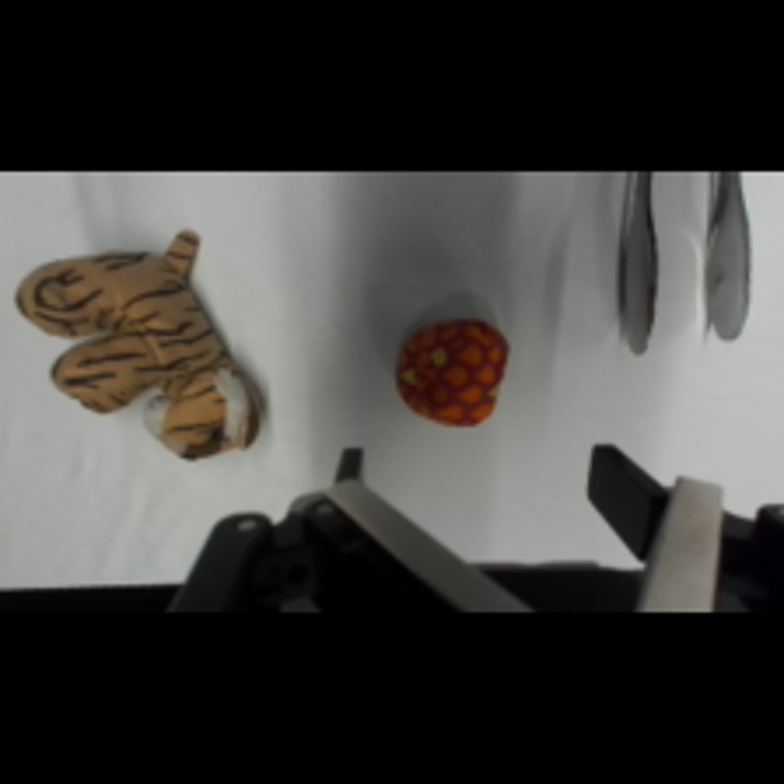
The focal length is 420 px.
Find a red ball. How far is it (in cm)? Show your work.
Pixel: (453, 372)
Edge pixels: (397, 372), (502, 372)
Size in the image = 502 - 397 = 105 px
Real size ≈ 6.3 cm
Depth = focal length × real size / size in the image = 420 × 6.3 / 105 = 25.2 cm
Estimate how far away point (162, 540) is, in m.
0.33
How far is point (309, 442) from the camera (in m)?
0.30
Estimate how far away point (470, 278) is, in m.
0.27
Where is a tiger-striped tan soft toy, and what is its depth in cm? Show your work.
Pixel: (141, 344)
Edge pixels: (101, 257), (178, 453)
Size in the image = √((178 - 101)² + (453 - 257)²) = 211 px
Real size ≈ 11.3 cm
Depth = focal length × real size / size in the image = 420 × 11.3 / 211 = 22.5 cm
